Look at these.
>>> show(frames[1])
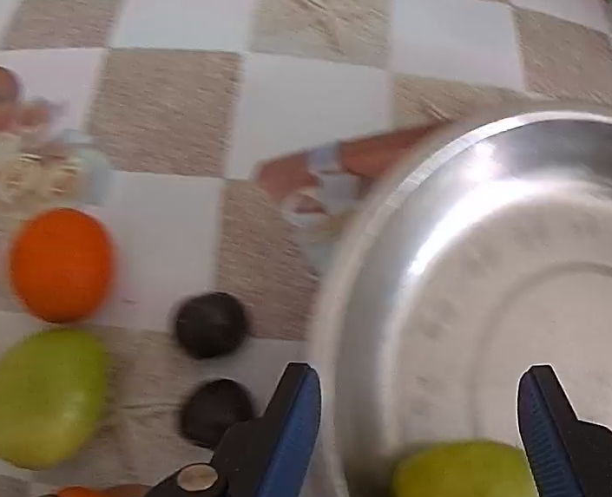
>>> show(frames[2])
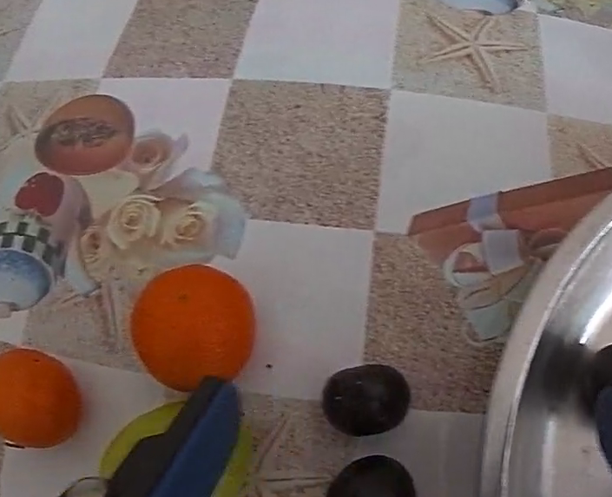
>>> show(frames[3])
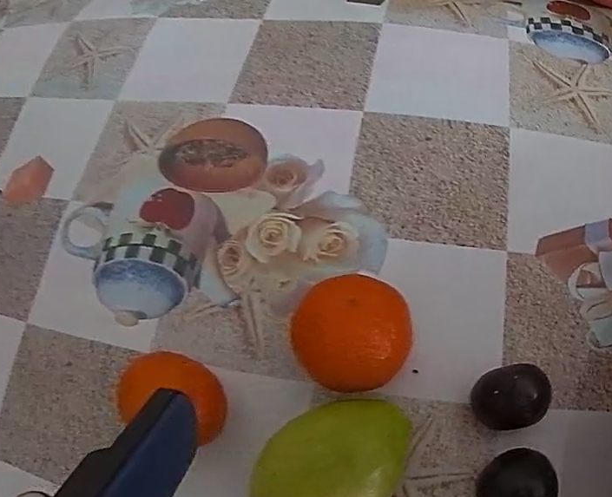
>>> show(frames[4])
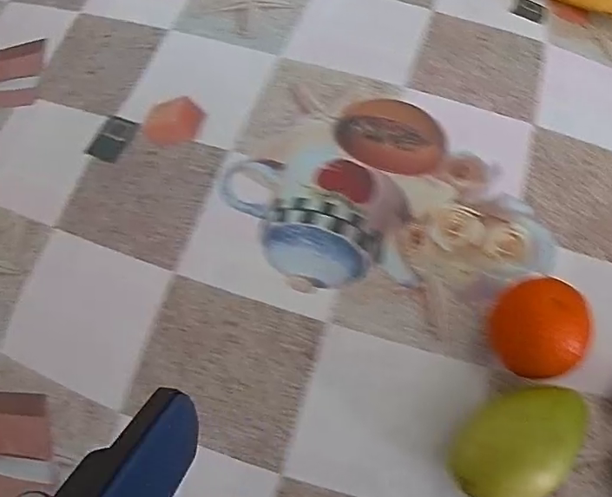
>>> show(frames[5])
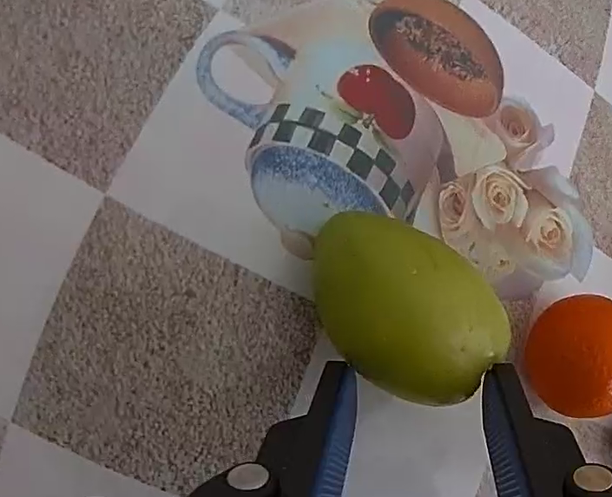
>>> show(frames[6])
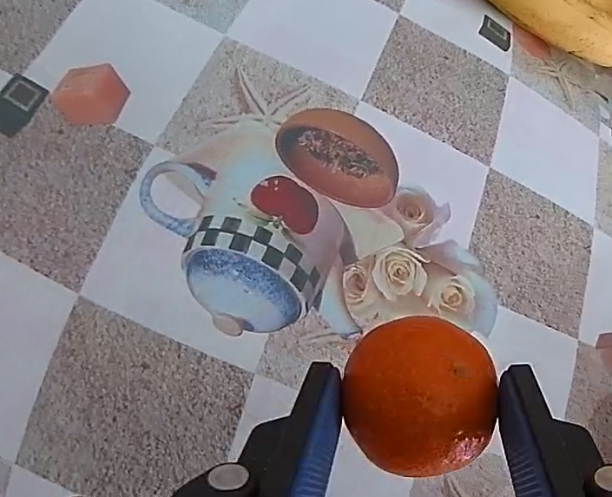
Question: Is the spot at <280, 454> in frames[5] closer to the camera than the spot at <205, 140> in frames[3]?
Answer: Yes

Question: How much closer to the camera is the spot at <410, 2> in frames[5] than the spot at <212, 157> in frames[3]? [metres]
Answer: 0.077 m

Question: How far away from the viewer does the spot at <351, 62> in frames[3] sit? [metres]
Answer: 0.253 m

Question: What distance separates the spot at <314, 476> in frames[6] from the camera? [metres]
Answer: 0.089 m

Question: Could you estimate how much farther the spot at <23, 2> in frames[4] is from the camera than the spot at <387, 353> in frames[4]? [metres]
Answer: 0.086 m

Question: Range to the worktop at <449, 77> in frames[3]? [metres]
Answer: 0.241 m

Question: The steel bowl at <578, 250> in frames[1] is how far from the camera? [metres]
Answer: 0.207 m

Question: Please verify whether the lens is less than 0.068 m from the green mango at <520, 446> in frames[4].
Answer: No

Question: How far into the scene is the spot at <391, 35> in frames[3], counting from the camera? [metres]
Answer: 0.258 m

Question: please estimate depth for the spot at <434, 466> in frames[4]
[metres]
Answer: 0.183 m

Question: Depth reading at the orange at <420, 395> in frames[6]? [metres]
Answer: 0.109 m

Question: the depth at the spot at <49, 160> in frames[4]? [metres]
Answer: 0.244 m

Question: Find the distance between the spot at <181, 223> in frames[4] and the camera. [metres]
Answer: 0.228 m

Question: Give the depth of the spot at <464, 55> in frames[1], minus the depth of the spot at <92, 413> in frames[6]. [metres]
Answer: 0.078 m

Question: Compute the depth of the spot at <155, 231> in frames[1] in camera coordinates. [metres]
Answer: 0.200 m

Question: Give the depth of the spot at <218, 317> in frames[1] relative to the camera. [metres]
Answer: 0.169 m

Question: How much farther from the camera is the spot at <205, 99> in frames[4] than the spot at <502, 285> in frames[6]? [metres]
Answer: 0.036 m

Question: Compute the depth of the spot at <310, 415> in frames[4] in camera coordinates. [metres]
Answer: 0.193 m

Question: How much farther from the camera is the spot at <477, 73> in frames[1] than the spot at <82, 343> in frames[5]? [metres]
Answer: 0.113 m

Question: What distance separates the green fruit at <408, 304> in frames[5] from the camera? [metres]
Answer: 0.117 m

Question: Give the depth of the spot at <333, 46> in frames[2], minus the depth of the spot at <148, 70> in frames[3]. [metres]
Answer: -0.052 m

